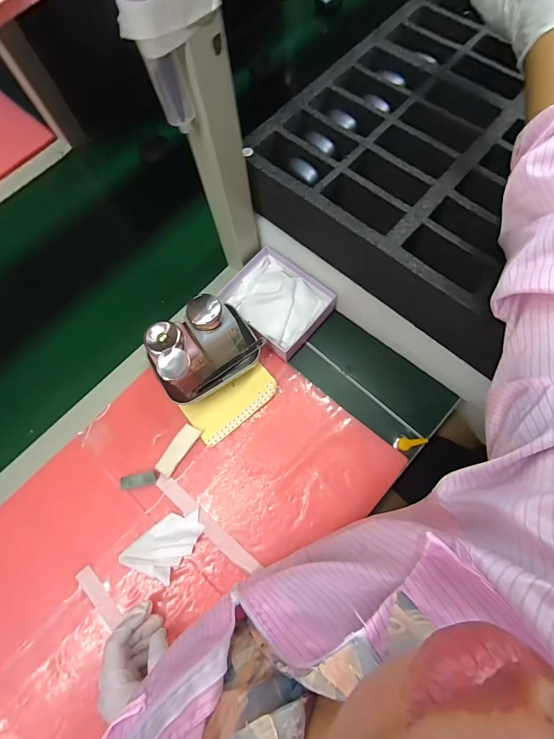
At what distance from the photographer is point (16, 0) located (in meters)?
0.18

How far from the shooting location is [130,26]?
23.5cm

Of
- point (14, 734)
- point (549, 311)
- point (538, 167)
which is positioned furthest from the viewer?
point (14, 734)

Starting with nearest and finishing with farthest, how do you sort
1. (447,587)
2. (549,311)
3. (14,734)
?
(447,587) → (549,311) → (14,734)

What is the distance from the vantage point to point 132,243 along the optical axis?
0.81 meters

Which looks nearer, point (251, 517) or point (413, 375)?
point (251, 517)

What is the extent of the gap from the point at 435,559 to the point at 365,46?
1.947ft

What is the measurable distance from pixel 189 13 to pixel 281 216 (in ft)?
0.71

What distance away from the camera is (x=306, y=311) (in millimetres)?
495

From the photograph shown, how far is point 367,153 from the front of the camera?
1.341 ft

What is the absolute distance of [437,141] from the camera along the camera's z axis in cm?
40.4

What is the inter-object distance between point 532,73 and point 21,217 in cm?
81.2

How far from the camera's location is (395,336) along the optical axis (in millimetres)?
480

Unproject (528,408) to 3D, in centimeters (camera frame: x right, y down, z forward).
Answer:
(15.7, 2.4, 21.6)

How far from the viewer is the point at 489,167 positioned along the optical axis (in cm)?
38.9

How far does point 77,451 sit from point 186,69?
438 mm

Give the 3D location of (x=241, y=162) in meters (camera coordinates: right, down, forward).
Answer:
(-0.038, -0.225, 0.375)

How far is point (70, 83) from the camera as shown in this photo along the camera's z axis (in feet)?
1.93

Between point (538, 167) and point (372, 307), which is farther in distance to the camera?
point (372, 307)

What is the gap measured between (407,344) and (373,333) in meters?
0.05

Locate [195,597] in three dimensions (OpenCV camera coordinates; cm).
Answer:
(-9.5, 26.6, 40.3)

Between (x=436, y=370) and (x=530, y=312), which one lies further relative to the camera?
(x=436, y=370)

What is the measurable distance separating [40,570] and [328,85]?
0.70 meters
